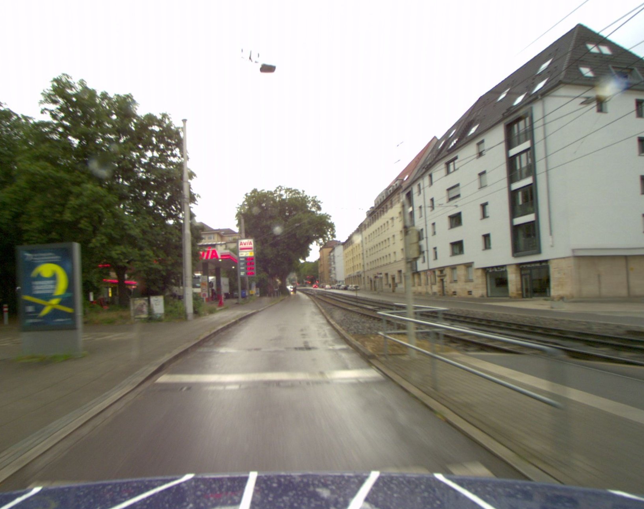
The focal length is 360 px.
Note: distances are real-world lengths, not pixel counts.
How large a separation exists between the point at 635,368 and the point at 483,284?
3292 centimetres

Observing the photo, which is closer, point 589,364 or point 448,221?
point 589,364

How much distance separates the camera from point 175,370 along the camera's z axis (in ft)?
22.8

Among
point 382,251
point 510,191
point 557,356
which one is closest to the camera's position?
point 557,356

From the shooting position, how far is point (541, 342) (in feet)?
38.7

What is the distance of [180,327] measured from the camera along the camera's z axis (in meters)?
13.7

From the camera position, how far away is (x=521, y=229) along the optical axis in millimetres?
35971

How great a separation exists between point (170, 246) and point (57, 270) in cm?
1331

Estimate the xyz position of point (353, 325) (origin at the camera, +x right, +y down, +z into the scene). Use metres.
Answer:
(1.09, 2.90, 14.86)

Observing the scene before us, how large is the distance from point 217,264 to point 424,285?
28371mm

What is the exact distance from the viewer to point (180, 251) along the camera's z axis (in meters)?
20.4

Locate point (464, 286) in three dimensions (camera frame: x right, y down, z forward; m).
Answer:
(14.76, 3.72, 42.76)

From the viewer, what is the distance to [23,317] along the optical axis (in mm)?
6810

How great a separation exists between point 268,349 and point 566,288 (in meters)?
28.9

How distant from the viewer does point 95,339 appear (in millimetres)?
10335

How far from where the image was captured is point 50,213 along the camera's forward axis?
1537 cm

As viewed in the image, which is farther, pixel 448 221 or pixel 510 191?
pixel 448 221

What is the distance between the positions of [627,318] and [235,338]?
1962 cm

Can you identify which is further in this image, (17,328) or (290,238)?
(290,238)

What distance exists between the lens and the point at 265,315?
2216 centimetres

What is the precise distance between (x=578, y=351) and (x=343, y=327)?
6.74m

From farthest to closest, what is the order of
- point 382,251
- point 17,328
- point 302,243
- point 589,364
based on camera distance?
1. point 382,251
2. point 302,243
3. point 589,364
4. point 17,328

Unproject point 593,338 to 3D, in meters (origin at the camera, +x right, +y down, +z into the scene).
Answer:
(8.37, 2.76, 13.15)
